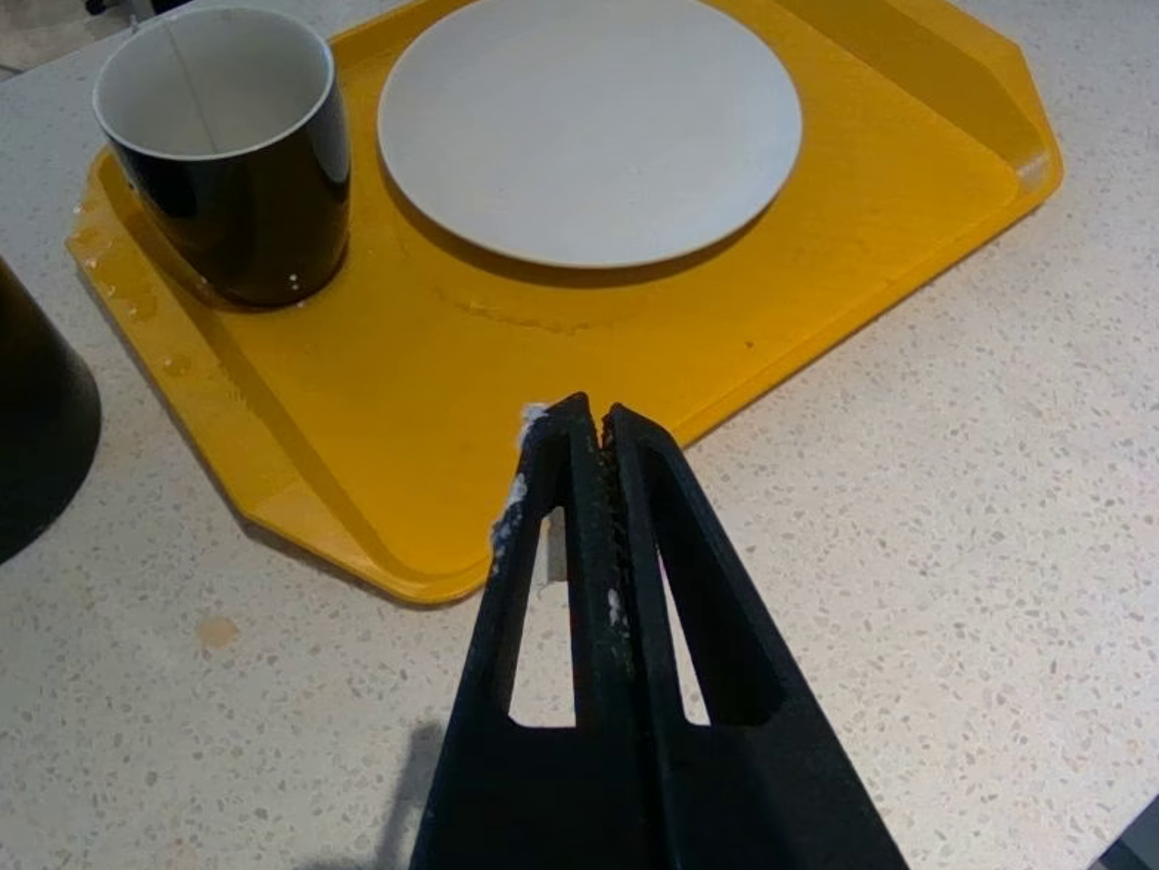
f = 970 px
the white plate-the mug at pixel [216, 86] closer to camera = the mug
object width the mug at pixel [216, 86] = 0.087 m
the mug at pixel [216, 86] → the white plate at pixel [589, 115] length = 0.186 m
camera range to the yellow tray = 0.417 m
